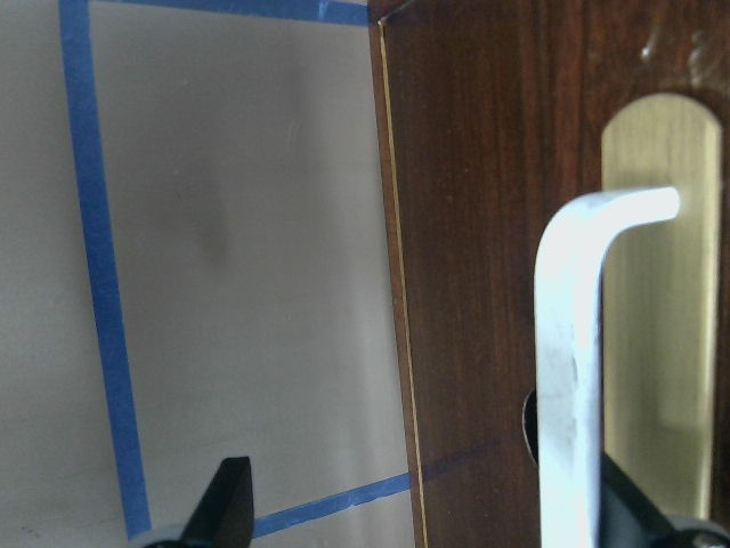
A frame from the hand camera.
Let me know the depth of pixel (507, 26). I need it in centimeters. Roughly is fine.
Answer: 18 centimeters
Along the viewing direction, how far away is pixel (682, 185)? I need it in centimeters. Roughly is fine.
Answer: 13 centimeters
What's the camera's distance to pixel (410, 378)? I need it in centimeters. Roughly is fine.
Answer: 28 centimeters
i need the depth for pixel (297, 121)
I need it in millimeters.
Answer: 248 millimeters
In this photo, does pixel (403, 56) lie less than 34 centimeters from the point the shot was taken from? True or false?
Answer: True
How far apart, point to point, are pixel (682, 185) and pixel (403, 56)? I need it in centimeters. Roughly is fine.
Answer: 15 centimeters
